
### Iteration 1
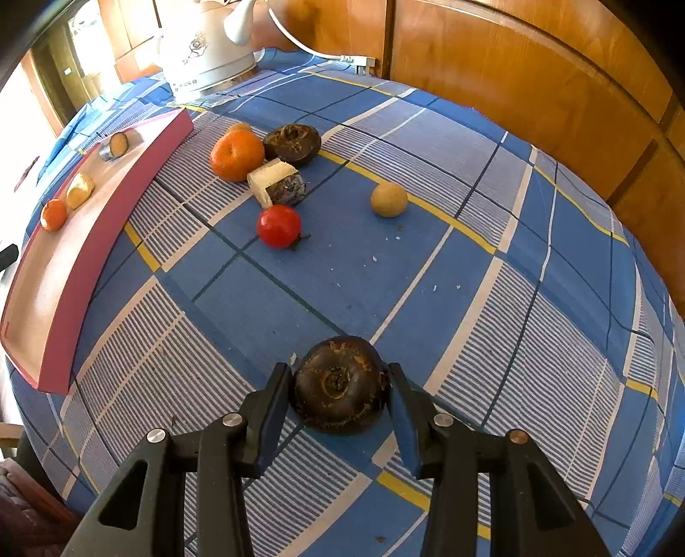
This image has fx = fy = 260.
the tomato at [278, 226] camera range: 0.141 metres.
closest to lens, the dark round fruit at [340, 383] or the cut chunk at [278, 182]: The dark round fruit.
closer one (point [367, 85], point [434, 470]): Point [434, 470].
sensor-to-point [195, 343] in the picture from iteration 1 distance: 0.131 metres.

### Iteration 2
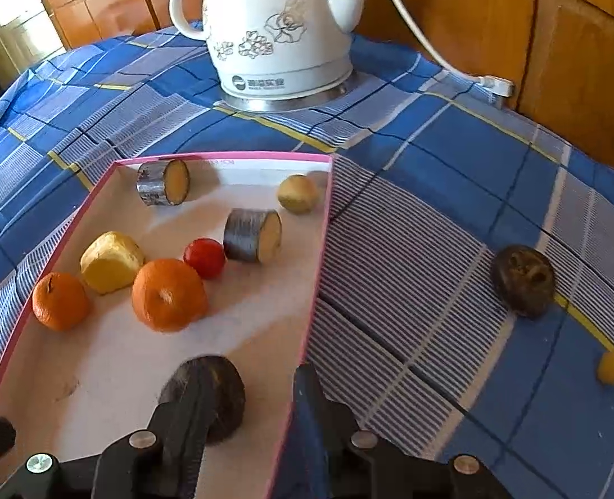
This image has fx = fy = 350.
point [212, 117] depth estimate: 0.334 metres.

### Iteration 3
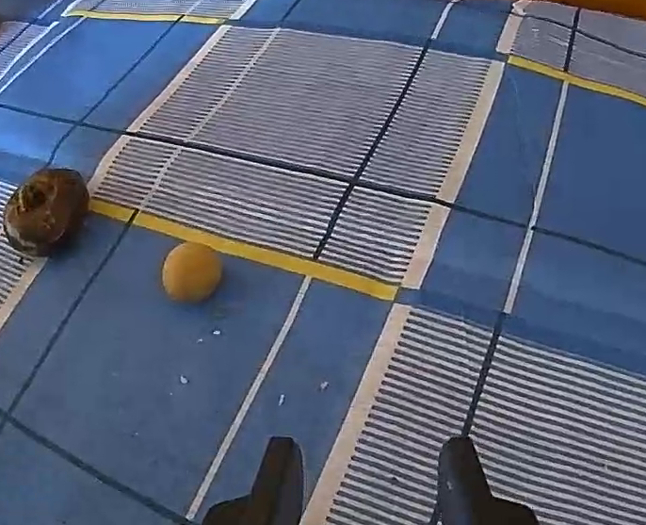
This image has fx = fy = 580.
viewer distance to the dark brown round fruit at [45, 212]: 0.248 metres.
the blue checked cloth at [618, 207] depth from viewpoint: 0.227 metres.
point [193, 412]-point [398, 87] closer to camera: Point [193, 412].
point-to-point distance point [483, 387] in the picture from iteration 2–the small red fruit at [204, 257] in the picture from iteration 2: 0.180 metres.
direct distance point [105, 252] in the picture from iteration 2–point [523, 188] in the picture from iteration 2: 0.327 metres.

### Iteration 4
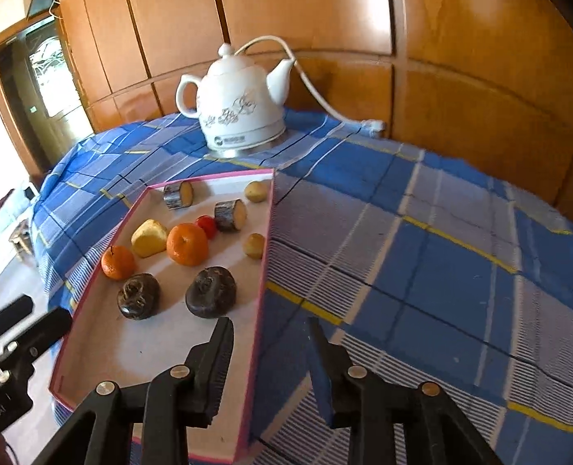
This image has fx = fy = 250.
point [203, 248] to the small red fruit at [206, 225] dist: 0.033 metres.
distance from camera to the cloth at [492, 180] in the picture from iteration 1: 0.187 metres.
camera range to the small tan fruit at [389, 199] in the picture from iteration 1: 0.156 metres.
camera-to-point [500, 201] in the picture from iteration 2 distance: 0.242 metres.
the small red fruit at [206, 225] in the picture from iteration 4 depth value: 0.255 metres.
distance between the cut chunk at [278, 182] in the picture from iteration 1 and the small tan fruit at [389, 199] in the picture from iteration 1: 0.069 metres.
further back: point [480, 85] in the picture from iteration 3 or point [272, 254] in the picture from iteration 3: Point [480, 85] in the picture from iteration 3.
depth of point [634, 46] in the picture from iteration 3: 0.289 metres.
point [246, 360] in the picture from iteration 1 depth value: 0.129 metres.
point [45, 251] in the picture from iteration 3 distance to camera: 0.253 metres.
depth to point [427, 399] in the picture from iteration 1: 0.089 metres.
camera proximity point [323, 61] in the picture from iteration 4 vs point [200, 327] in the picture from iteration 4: Point [200, 327] in the picture from iteration 4.
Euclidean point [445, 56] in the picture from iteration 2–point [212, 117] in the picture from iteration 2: 0.295 metres.
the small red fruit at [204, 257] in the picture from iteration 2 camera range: 0.197 metres.
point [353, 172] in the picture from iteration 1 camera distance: 0.185 metres.
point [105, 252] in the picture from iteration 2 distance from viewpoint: 0.199 metres.
